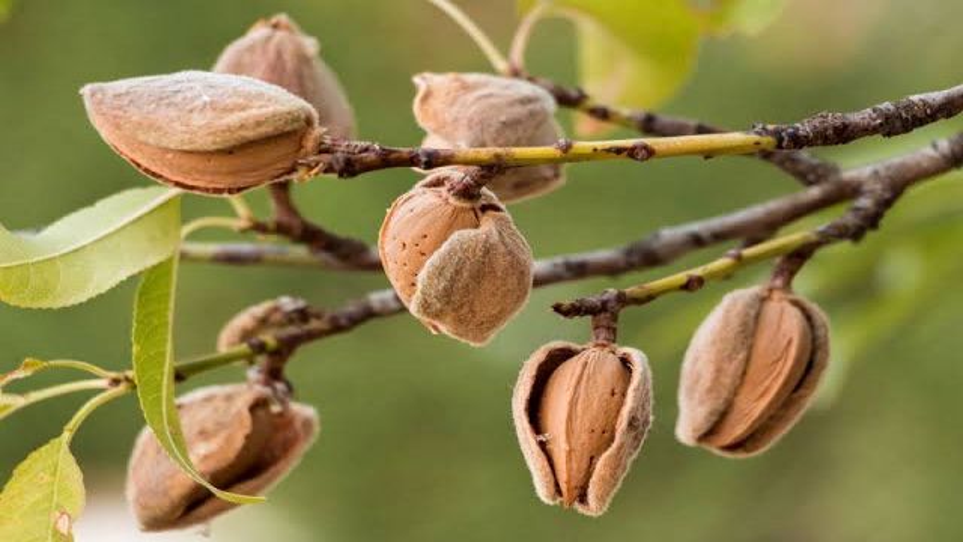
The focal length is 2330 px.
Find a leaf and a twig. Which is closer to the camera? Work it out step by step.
Leaf: at (161, 369), depth: about 40.1 cm
Twig: at (658, 146), depth: about 35.9 cm
Comparison: 35.9 < 40.1
Closer to the camera: twig
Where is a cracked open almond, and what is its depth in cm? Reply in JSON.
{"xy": [203, 128], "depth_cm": 36.6}
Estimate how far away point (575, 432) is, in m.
0.380
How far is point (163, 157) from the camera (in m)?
0.369
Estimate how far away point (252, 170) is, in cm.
36.9
